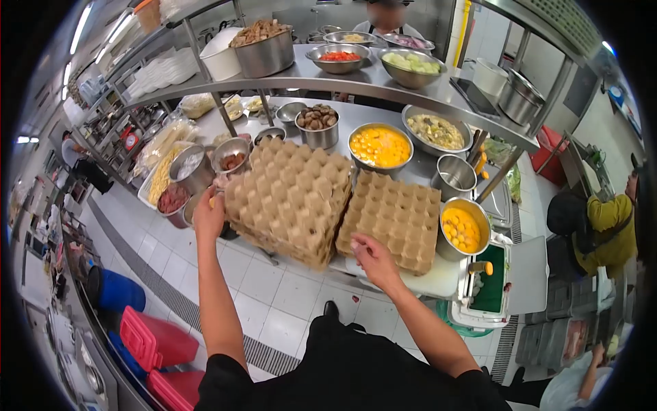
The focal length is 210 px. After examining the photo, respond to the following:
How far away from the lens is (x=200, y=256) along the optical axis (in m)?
0.37

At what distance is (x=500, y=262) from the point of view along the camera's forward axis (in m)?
0.82

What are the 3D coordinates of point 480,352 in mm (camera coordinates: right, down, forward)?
(1220, 1135, 1093)

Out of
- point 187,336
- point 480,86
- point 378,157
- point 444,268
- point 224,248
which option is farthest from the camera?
point 224,248

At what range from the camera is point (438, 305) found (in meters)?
0.83

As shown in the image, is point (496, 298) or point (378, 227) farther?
point (496, 298)

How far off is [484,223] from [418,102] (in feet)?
1.87

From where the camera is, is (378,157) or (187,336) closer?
(378,157)

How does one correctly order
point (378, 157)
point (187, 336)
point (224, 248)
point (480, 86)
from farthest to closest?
point (224, 248) > point (187, 336) > point (378, 157) > point (480, 86)

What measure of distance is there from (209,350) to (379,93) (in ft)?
3.00

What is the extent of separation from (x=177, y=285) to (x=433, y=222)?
6.396 feet

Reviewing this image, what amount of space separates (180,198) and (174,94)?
2.829ft

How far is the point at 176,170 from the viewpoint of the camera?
65.2cm

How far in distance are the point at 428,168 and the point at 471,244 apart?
39.4cm

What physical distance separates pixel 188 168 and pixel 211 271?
0.53 meters

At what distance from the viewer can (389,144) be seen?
29.57 inches

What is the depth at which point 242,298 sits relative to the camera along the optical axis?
56.89 inches

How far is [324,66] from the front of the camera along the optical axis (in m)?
0.41

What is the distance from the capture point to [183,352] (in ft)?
2.71

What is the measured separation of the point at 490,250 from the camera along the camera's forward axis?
2.975 feet

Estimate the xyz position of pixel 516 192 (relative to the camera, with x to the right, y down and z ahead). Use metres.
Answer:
(2.227, -0.242, 1.765)

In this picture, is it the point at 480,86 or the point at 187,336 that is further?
the point at 187,336

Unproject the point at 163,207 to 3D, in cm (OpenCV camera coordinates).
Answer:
(-69.5, -2.2, 67.8)
